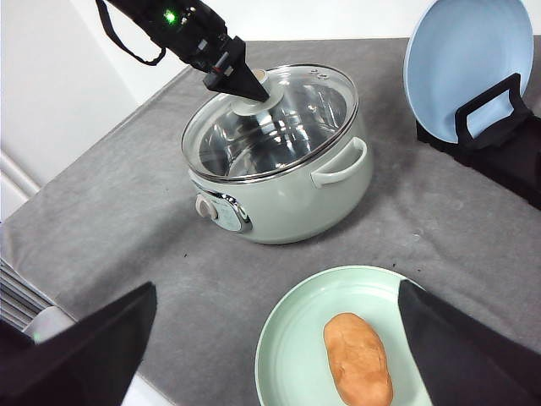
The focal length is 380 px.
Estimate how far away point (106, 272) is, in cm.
59.7
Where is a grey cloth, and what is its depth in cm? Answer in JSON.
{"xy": [128, 220], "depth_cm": 67.2}
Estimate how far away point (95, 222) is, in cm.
69.9
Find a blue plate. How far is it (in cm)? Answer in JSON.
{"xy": [468, 60], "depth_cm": 51.5}
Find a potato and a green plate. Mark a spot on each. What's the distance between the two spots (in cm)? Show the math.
Potato: at (358, 357), depth ≈ 34.0 cm
Green plate: at (292, 347), depth ≈ 41.4 cm
Difference in the image plane ≈ 5.9 cm
Depth difference = 41.4 - 34.0 = 7.4 cm
Total distance = √(difference in the image plane² + depth difference²) = √(5.9² + 7.4²) = 9.5 cm
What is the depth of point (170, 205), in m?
0.663
